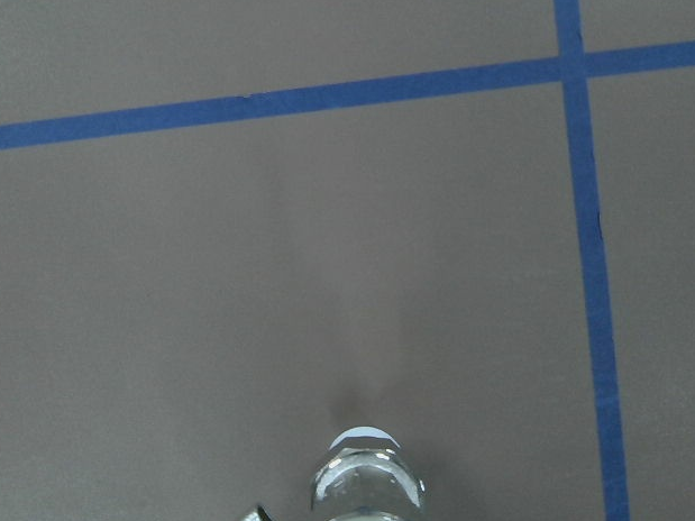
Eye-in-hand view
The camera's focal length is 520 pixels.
Less than 30 cm between the lens and the point at column 67, row 186? Answer in JSON.
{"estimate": true}
Depth estimate for the point at column 184, row 166, please. (in centimetres) Answer in JSON.
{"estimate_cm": 21.6}
What depth does the camera see the point at column 124, row 433 at, in centimetres? Answer in JSON.
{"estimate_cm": 22.0}
distance the point at column 184, row 166 and the point at column 30, row 252
(in centimetres) Answer in JSON.
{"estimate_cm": 7.5}
I want to know how far the point at column 115, row 243 is from the camera. (in centimetres) Answer in JSON.
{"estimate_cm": 21.7}
how far is it the point at column 67, row 186 to the point at column 115, row 243
(in centimetres) Answer in JSON.
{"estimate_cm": 3.1}
In this image, is the point at column 374, row 273 over 11 cm away from the camera? Answer in JSON.
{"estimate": true}
